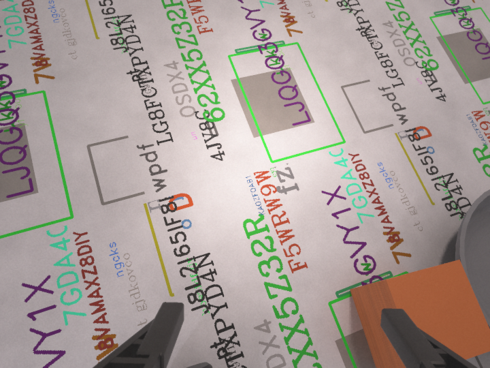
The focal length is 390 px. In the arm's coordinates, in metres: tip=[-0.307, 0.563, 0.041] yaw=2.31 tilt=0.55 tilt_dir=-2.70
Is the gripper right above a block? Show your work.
Block: at (429, 307)
Spot straight below the gripper: (240, 322)
Offset right in the image ~ 0.090 m
Offset up in the image ~ 0.008 m
Image right, in the arm's axes = (cos(yaw), sin(yaw)) = (cos(2.31), sin(2.31)) = (-0.674, 0.739)
Image up, in the arm's axes = (-sin(yaw), cos(yaw)) = (-0.739, -0.674)
Move = offset right * image right + offset up * image up = 0.090 * (-0.674, 0.739) + 0.008 * (-0.739, -0.674) = (-0.067, 0.061) m
Target = tip + move = (-0.307, 0.563) + (-0.067, 0.061) = (-0.374, 0.624) m
Distance to move = sqrt((-0.067)**2 + 0.061**2) = 0.091 m
Lined up (within 0.02 m)? 0.091 >= 0.02, so no
